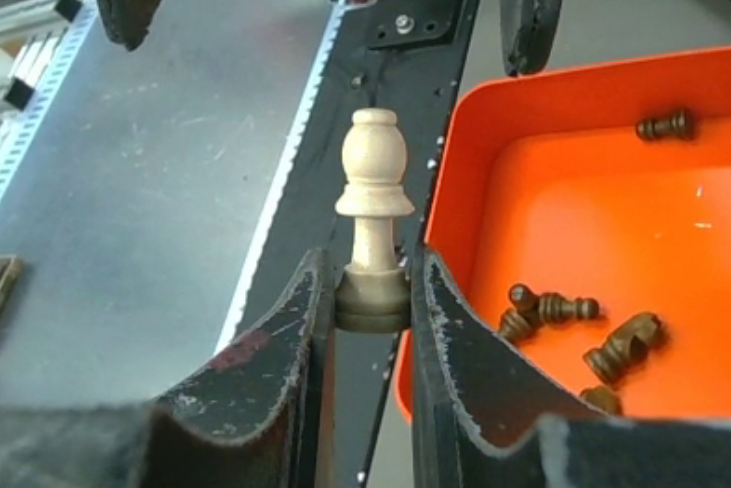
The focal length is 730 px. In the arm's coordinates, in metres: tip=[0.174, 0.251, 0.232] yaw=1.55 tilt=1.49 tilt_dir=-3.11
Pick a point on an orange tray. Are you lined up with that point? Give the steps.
Orange tray: at (692, 231)
Spot straight below the gripper: (379, 270)
Error right in the image ≈ 0.054 m
Error up in the image ≈ 0.107 m
Image right, in the arm's axes = (cos(yaw), sin(yaw)) = (cos(1.55), sin(1.55)) = (0.021, 1.000)
Image up, in the arm's axes = (-sin(yaw), cos(yaw)) = (-1.000, 0.021)
Move = error right × image right + error up × image up = 0.054 × (0.021, 1.000) + 0.107 × (-1.000, 0.021) = (-0.106, 0.056) m
Target = tip + move = (0.174, 0.251) + (-0.106, 0.056) = (0.068, 0.307) m
Distance to move = √((-0.106)² + 0.056²) = 0.120 m
Lined up (within 0.02 m)? 0.120 ≥ 0.02, so no
